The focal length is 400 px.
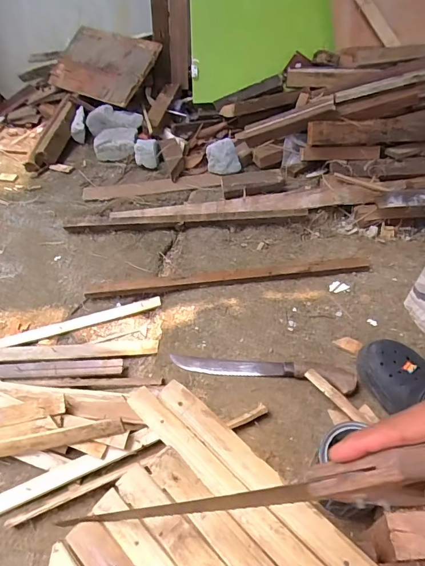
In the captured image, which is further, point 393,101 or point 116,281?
point 393,101

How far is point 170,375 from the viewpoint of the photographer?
801mm

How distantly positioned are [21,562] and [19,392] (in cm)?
27.6

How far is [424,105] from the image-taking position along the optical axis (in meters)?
1.182

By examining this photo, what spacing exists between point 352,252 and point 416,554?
2.385 ft

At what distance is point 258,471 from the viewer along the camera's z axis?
40.3 centimetres

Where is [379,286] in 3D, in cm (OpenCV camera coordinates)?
(38.5, 0.9, 92.1)

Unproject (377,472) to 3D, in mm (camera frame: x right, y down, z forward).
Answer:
(99, 113, 238)

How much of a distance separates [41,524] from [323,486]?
22.51 inches

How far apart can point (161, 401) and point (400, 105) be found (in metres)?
1.147

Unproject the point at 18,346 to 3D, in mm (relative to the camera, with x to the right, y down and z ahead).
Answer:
(-418, 137, 857)

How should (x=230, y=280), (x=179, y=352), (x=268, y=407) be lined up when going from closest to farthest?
(x=268, y=407)
(x=179, y=352)
(x=230, y=280)

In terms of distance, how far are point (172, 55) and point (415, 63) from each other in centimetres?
76.2

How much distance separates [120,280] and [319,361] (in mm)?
502

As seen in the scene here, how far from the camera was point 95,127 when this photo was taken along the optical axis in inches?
50.88

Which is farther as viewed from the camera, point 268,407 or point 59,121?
point 59,121

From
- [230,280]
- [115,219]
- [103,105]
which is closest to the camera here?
[230,280]

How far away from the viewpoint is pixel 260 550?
0.360 m

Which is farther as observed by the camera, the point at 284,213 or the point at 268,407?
the point at 284,213

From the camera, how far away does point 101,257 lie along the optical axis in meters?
1.033

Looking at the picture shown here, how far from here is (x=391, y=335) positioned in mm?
833

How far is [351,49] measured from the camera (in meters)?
1.252

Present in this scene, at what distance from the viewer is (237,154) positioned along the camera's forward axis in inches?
44.58
